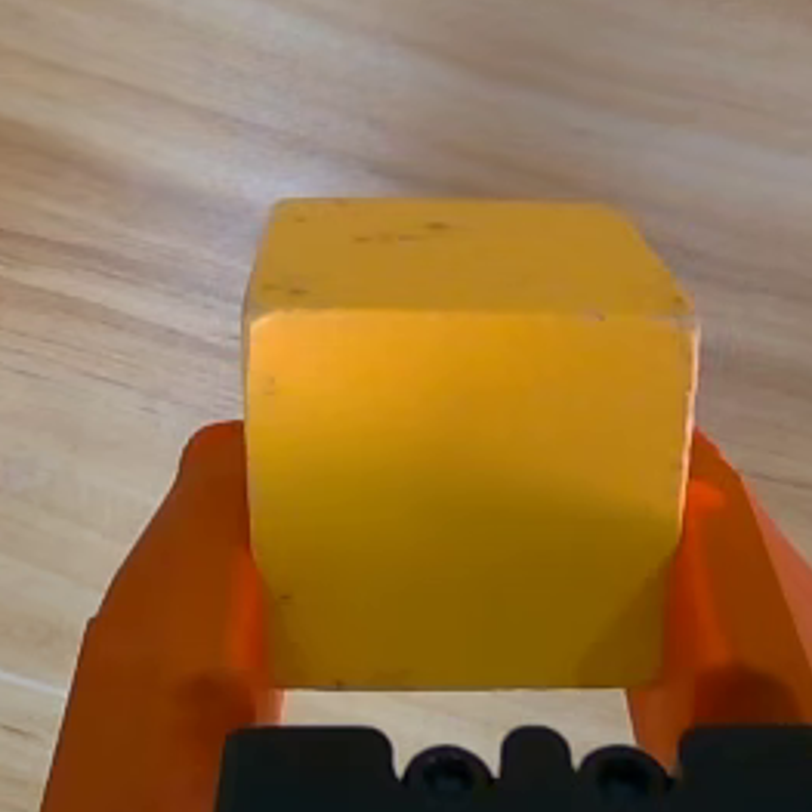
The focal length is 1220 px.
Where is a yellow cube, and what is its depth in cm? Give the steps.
Position in the image: (470, 368)
Edge pixels: (248, 444), (686, 444)
Size in the image = 686 - 248 = 438 px
Actual size ~ 4.1 cm
Distance = focal length * actual size / size in the image = 1220 * 4.1 / 438 = 11.4 cm
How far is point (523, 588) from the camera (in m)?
0.12
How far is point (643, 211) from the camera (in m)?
0.24
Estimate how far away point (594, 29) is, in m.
0.23
